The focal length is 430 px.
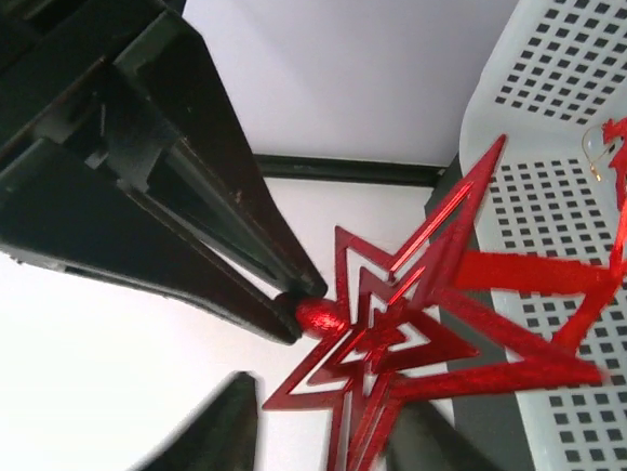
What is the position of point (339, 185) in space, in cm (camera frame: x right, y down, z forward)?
(4.8, -8.9, 76.4)

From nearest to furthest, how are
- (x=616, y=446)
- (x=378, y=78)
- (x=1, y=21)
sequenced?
(x=1, y=21) → (x=616, y=446) → (x=378, y=78)

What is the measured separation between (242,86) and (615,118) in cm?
46.3

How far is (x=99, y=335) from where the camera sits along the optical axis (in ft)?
1.959

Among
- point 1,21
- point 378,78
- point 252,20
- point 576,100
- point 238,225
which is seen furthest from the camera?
point 378,78

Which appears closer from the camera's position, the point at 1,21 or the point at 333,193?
the point at 1,21

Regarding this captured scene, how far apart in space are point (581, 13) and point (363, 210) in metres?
0.485

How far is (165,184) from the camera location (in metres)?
0.127

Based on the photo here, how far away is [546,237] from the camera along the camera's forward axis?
0.319m

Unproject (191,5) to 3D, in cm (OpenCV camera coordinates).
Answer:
(-14.4, -27.1, 50.9)

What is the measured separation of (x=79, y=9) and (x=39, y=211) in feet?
0.127

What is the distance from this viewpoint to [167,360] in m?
0.595

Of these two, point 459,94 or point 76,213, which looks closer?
point 76,213

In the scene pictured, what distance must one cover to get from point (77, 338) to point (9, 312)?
4.05 inches

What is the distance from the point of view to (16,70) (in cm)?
7.4

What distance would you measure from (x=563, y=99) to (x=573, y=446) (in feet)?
0.827

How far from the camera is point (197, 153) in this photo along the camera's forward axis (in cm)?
9.5

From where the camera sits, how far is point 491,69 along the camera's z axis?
0.328 metres

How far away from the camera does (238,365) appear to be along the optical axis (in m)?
0.605

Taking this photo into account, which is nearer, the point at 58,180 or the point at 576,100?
the point at 58,180

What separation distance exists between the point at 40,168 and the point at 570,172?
0.377 meters

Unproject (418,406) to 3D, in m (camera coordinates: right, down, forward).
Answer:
(0.018, 0.030, 0.073)

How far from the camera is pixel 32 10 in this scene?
0.079 metres
